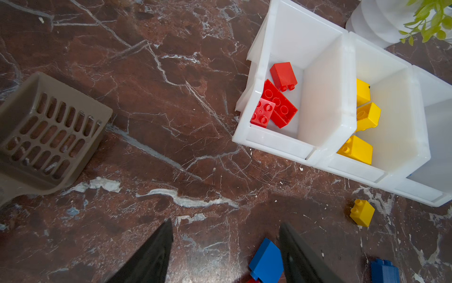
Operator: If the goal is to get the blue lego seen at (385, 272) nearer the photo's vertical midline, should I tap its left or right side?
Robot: Right.
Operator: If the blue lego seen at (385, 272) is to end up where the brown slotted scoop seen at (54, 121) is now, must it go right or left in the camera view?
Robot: Left.
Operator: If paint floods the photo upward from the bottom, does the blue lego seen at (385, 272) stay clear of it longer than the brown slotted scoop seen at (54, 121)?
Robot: No.
